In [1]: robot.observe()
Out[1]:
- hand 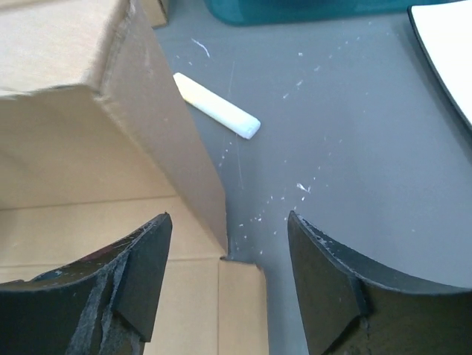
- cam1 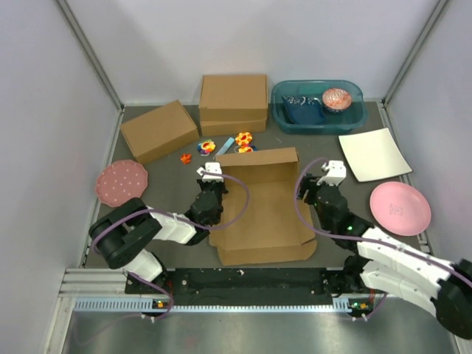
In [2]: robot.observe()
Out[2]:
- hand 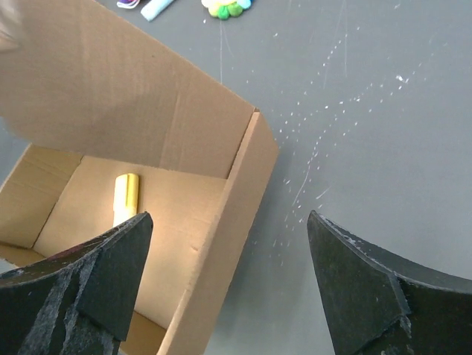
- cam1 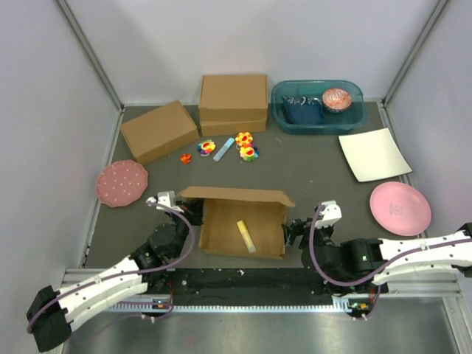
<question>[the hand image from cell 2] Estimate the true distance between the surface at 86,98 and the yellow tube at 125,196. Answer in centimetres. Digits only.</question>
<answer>19.7</answer>
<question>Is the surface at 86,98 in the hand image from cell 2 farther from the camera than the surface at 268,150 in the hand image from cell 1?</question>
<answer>no</answer>
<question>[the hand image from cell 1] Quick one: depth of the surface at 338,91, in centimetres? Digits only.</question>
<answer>30.4</answer>
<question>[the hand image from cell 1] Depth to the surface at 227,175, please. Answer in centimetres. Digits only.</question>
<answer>28.3</answer>
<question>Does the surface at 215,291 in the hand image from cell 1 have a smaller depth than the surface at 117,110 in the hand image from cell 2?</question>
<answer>no</answer>
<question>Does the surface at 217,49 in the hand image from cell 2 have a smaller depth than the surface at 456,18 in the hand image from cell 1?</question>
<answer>no</answer>
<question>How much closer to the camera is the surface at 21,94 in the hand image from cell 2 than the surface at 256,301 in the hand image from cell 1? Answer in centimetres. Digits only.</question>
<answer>12.9</answer>
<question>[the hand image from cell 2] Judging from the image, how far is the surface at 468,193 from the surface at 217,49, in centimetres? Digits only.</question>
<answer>32.4</answer>
